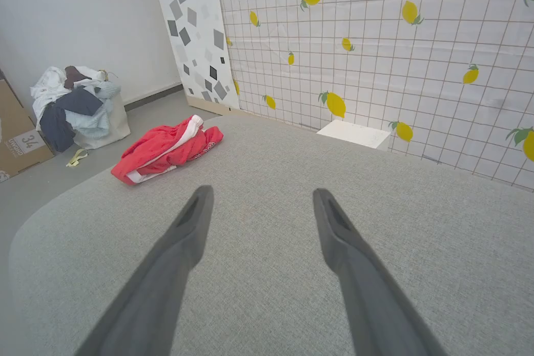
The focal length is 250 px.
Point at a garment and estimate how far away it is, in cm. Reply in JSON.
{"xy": [164, 149], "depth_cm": 40.2}
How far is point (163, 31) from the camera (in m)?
1.888
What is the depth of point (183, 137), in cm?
41.9
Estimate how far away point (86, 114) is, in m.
1.298
